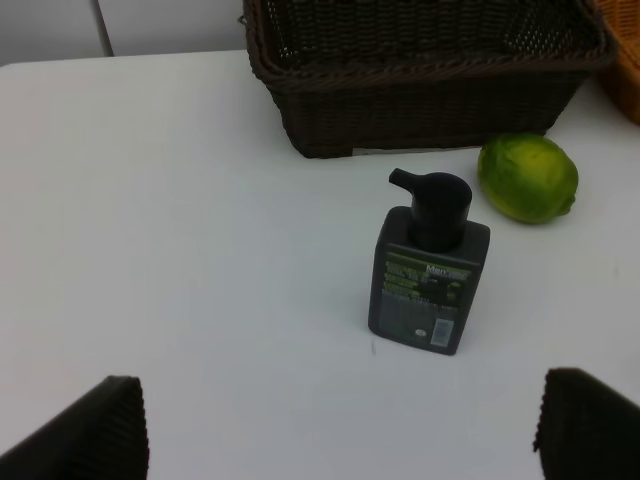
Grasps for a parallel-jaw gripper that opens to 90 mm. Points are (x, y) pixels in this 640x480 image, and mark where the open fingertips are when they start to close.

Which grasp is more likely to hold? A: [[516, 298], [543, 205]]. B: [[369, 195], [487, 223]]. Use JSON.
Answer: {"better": "B", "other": "misses"}

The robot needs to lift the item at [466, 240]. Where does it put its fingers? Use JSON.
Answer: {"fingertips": [[367, 215], [475, 206]]}

